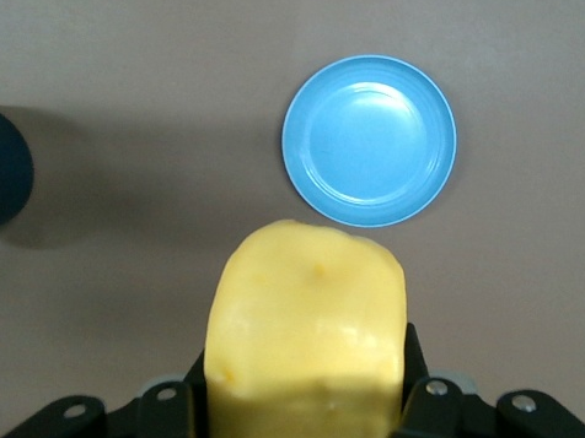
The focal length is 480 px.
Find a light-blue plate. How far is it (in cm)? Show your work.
Pixel: (370, 126)
Edge pixels: (283, 141), (455, 141)
Span in pixels = 455 - 283 = 172 px
True span: about 19.8 cm
Depth = focal length * true span / span in pixels = 480 * 19.8 / 172 = 55.3 cm
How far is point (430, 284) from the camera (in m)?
0.592
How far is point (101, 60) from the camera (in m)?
0.548
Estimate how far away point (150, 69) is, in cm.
54.9
